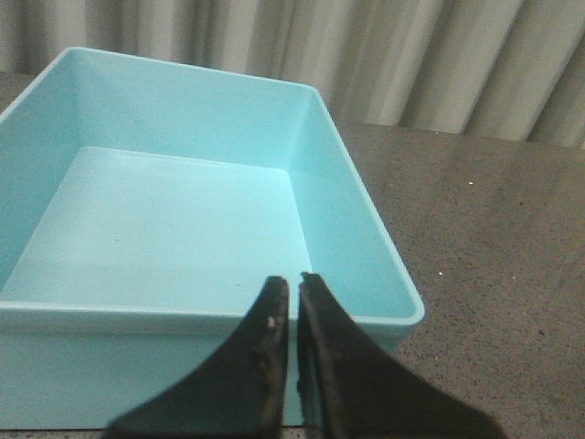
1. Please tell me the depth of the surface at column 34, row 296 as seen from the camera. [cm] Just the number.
29
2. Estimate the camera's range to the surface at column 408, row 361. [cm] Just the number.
32
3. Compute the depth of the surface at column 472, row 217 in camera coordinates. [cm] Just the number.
52
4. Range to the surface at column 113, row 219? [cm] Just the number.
37
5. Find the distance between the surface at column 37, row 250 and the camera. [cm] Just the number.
32
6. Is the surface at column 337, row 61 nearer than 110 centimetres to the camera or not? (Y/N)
Y
